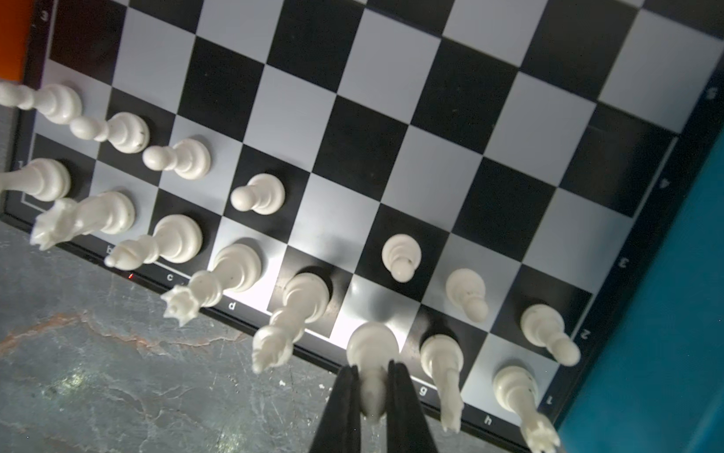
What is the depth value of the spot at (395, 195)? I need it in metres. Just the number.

0.122

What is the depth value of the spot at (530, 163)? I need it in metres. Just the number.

0.113

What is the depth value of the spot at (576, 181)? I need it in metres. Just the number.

0.113

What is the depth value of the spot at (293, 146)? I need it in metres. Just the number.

0.124

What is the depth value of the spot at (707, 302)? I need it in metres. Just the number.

0.095

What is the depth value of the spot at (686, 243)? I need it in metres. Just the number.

0.107

